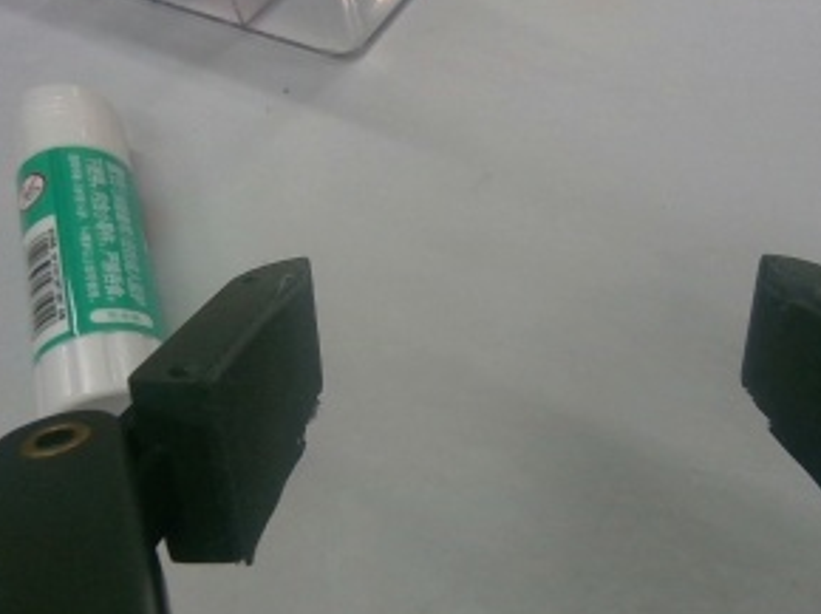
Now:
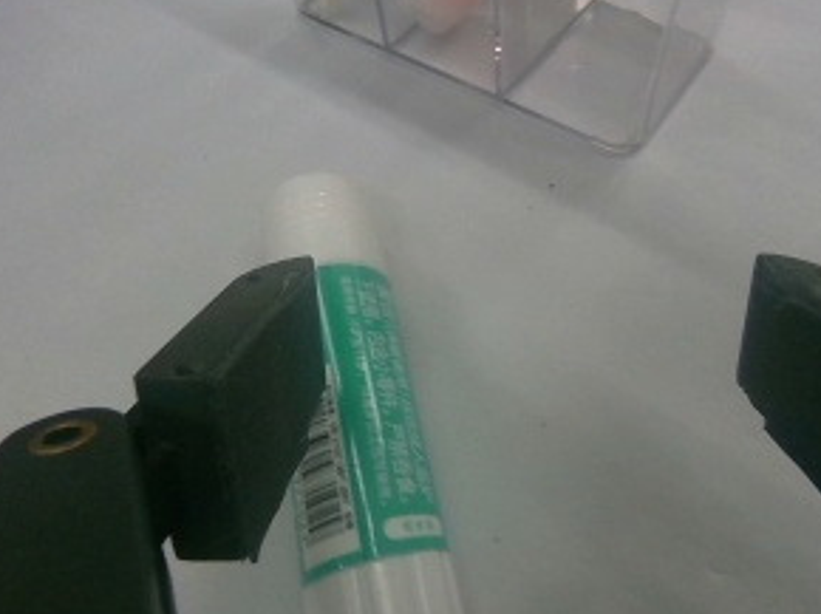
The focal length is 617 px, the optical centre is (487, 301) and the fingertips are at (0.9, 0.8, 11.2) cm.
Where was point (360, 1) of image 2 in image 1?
out of view
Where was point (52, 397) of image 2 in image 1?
out of view
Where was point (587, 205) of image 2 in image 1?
[316, 103]
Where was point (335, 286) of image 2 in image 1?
[63, 162]
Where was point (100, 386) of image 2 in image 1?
out of view
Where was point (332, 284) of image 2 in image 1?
[60, 161]
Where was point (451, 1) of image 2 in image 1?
out of view
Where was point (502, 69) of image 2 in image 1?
[241, 1]
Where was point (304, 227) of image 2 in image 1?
[44, 122]
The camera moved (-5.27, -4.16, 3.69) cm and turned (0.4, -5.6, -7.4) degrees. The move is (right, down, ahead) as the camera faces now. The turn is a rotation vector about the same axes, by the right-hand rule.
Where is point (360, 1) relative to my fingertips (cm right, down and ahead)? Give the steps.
Same point in image 1: out of view, so can't triangulate
Depth ≈ 18.7 cm
Right of the camera = (x − centre x) × depth / focal length = (360 − 487) × 18.7 / 617 = -3.8 cm
Down from the camera = (y − centre y) × depth / focal length = (1 − 301) × 18.7 / 617 = -9.1 cm
Offset = (right, down, depth) − fingertips = (-3.8, -9.1, 18.7) − (0.9, 0.8, 11.2) = (-4.7, -9.9, 7.5) cm
Between the fingers? no
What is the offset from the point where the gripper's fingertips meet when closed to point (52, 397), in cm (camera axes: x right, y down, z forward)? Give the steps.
Same point in image 1: out of view, so can't triangulate
Depth ≈ 13.6 cm
Right of the camera = (x − centre x) × depth / focal length = (52 − 487) × 13.6 / 617 = -9.6 cm
Down from the camera = (y − centre y) × depth / focal length = (397 − 301) × 13.6 / 617 = 2.1 cm
Offset = (right, down, depth) − fingertips = (-9.6, 2.1, 13.6) − (0.9, 0.8, 11.2) = (-10.5, 1.3, 2.4) cm
Between the fingers? no
